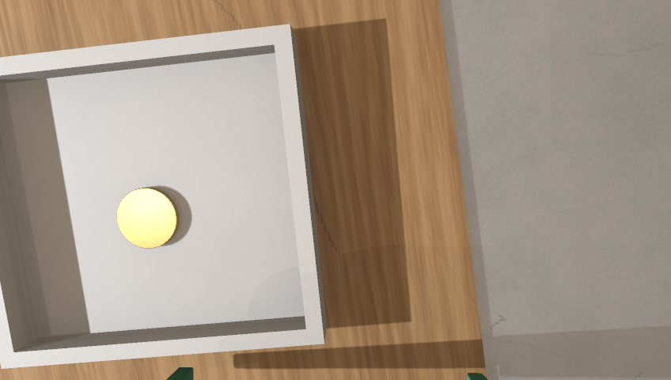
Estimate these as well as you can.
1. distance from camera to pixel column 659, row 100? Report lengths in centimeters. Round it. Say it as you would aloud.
Twelve centimetres.
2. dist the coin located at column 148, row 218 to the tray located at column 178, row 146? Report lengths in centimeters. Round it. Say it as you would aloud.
Two centimetres.
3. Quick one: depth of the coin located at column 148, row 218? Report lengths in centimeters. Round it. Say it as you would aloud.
Twelve centimetres.
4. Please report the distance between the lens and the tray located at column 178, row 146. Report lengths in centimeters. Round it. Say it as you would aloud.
Twelve centimetres.
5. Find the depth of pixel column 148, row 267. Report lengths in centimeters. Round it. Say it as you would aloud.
Thirteen centimetres.
